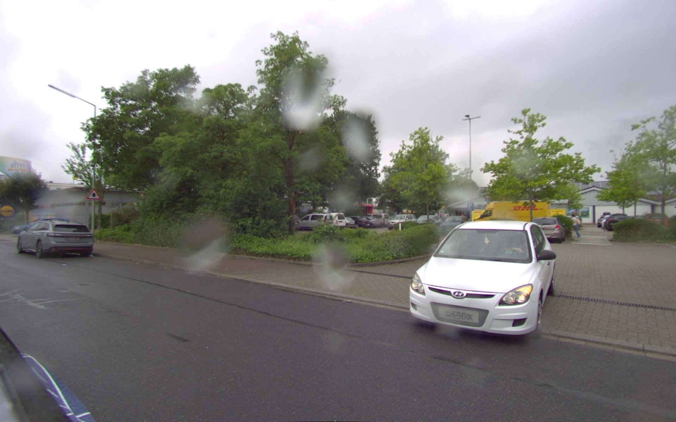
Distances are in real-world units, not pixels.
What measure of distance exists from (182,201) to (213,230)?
423 cm

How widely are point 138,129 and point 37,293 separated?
14.9 m

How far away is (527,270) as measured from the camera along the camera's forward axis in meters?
4.77

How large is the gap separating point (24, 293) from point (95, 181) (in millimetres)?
35016

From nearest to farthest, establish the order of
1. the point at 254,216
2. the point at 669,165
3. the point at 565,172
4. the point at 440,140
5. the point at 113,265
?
the point at 113,265 < the point at 254,216 < the point at 669,165 < the point at 565,172 < the point at 440,140

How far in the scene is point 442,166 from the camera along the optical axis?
27.3m

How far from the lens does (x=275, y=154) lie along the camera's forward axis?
1481 cm

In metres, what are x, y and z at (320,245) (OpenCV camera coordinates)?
(-0.44, 1.23, 12.41)

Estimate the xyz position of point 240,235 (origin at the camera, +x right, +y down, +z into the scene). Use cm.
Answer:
(-361, 99, 1374)

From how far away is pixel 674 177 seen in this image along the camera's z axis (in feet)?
66.4

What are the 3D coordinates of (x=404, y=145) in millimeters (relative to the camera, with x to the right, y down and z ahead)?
(6215, -5439, 30559)

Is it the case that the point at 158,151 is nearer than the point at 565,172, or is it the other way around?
the point at 158,151

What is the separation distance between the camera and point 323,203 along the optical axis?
140ft

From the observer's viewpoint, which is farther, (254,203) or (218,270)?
(254,203)

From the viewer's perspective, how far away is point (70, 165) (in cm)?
3539

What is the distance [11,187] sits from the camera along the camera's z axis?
3790 centimetres

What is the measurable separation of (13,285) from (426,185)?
2488 cm

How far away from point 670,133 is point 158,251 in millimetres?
29412

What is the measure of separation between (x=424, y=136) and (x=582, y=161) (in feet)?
36.3

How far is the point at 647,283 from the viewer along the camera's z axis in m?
7.39

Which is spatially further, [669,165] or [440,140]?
[440,140]

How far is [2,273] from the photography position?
1009cm

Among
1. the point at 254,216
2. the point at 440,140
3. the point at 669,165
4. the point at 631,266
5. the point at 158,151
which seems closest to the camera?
the point at 631,266
